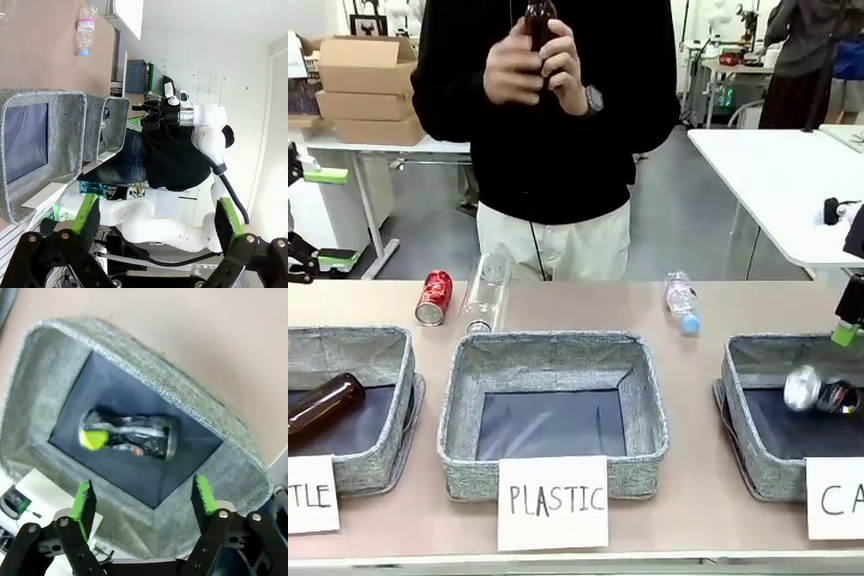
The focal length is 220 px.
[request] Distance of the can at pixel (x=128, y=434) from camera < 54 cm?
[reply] yes
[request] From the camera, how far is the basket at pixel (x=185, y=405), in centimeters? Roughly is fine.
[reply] 17
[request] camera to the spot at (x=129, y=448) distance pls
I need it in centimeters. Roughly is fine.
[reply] 28
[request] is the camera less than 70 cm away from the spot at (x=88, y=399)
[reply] yes
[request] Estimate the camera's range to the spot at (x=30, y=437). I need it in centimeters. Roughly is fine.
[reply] 31
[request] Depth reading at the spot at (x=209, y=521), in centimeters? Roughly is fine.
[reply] 10
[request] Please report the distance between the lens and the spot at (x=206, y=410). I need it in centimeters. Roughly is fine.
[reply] 19
